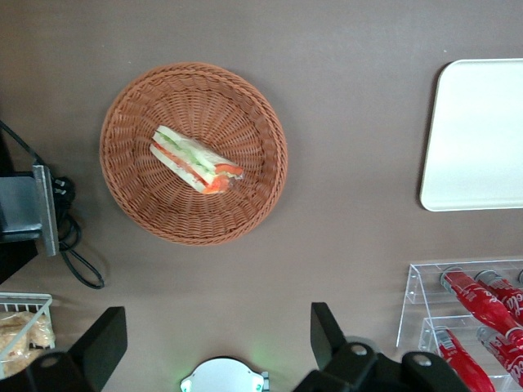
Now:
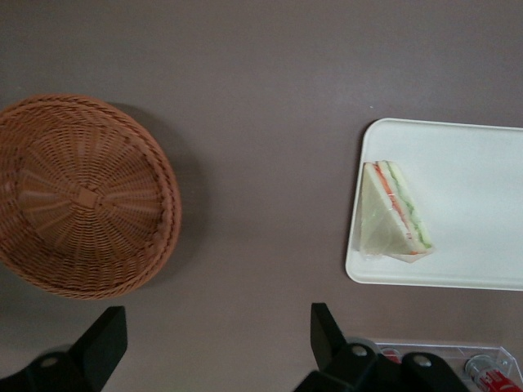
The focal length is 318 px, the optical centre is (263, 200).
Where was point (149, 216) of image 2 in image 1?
[251, 168]
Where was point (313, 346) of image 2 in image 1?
on the gripper
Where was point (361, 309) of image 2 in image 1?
[432, 235]
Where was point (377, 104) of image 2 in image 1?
[450, 48]
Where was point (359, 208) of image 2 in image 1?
[432, 145]
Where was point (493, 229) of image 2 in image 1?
out of view
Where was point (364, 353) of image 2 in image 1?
on the gripper
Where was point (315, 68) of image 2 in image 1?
[395, 18]
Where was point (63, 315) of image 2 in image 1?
[175, 264]
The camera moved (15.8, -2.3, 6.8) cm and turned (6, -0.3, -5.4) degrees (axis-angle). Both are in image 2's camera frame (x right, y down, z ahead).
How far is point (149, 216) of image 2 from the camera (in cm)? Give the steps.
In image 1: (251, 168)
Lens distortion: small
Without the rotation = (251, 168) rotated by (-6, 0.3, 5.4) degrees = (254, 200)
Parallax in x = 254 - 149 = 105 px
Pixels from centre = 254 - 263 = -9 px
Depth = (focal length × move right - pixels from centre × move ahead) / parallax = (318 × 15.8 - (-9) × 6.8) / 105 = (5024.4 - (-61.2)) / 105 = 5085.6 / 105 = 48.4 cm
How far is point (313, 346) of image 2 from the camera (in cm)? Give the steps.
In image 1: it moves with the camera, so can't triangulate
Depth by eye ≈ 14.3 cm
